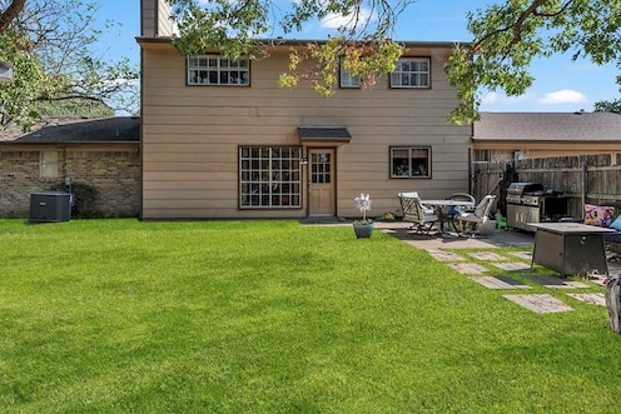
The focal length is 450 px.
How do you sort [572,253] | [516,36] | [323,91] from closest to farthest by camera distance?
[572,253], [516,36], [323,91]

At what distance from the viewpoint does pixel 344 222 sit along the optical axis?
40.1 ft

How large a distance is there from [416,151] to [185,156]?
21.8 ft

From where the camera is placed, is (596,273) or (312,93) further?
(312,93)

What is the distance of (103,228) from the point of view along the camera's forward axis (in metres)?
10.5

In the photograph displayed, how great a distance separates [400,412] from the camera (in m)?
2.62

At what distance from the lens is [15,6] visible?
4374 millimetres

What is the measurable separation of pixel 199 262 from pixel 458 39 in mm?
9561

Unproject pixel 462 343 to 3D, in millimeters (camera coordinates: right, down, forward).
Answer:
(1175, 1055, 3597)

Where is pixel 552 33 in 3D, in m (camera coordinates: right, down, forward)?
(4.25, -3.07, 7.96)

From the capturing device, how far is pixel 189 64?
12.2 meters

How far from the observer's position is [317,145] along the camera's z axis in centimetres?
1231

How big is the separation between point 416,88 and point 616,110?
78.8ft

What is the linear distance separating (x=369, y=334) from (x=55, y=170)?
12.4 m

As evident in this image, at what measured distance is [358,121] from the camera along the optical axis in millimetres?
12888

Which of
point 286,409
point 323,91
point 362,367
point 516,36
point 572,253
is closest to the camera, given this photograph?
point 286,409

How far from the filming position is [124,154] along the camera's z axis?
13.1 meters

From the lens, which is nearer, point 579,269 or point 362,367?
point 362,367

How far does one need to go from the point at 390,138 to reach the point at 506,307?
29.5ft

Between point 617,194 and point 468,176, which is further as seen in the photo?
point 468,176

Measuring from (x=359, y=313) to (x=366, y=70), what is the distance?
5316 millimetres

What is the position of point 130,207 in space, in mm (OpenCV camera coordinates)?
(-5456, -6, 13277)

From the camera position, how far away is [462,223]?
985 cm
